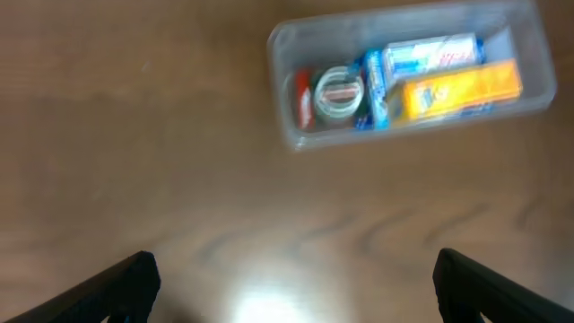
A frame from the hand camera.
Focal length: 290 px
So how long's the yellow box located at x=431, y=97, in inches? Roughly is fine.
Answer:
6 inches.
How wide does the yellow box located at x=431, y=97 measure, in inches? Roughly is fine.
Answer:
2 inches.
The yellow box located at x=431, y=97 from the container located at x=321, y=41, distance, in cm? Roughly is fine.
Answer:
14 centimeters.
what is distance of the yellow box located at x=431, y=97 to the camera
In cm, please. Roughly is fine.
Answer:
33 centimeters.
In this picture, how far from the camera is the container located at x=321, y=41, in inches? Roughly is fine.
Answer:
14 inches.
